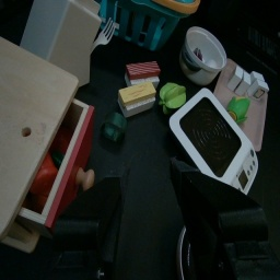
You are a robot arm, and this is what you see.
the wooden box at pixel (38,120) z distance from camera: 17.8 cm
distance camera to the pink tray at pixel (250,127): 45.7 cm
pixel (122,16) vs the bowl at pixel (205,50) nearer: Pixel (122,16)
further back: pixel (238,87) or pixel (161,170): Pixel (238,87)
